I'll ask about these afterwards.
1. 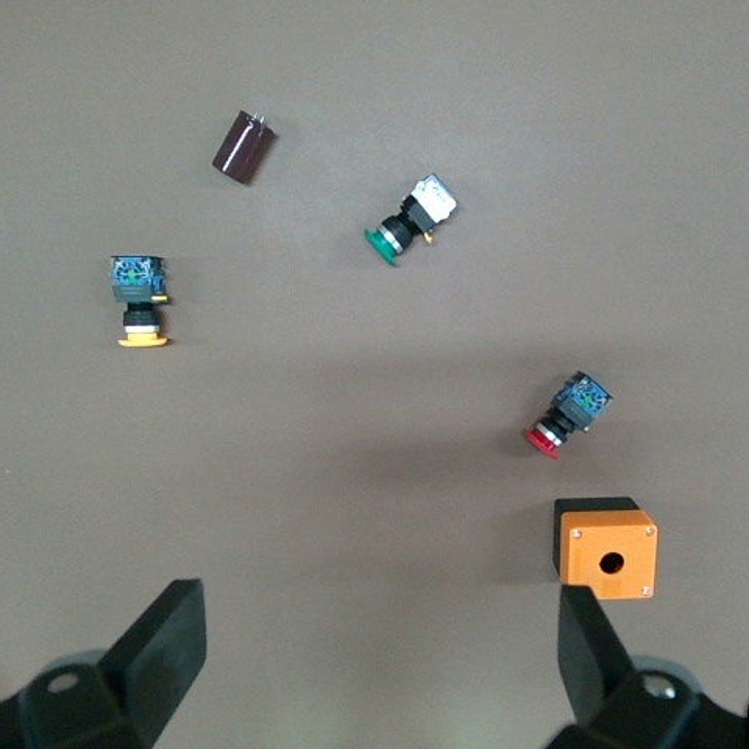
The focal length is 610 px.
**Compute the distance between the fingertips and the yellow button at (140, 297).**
The Euclidean distance from the gripper fingertips to the yellow button at (140, 297) is 43.8 cm.

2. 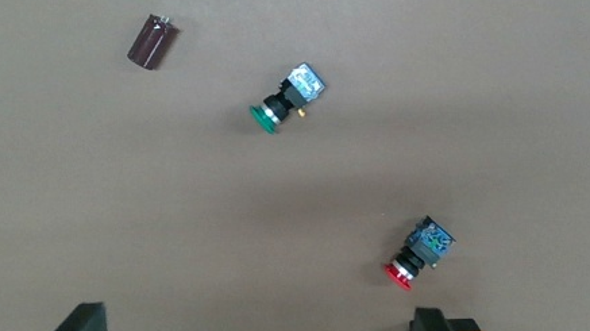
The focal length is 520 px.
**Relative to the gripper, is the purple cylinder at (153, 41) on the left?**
Yep.

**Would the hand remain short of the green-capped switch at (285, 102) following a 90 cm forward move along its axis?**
Nope.

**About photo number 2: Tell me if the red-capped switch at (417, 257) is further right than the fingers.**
Yep.

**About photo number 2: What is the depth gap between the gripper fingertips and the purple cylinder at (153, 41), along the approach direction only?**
The forward offset of the purple cylinder at (153, 41) from the gripper's fingertips along the gripper's pointing direction is 38.4 cm.

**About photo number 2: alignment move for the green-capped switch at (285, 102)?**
The lateral and vertical move bringing the gripper in line with the green-capped switch at (285, 102) is 0.0 cm right and 4.2 cm up.

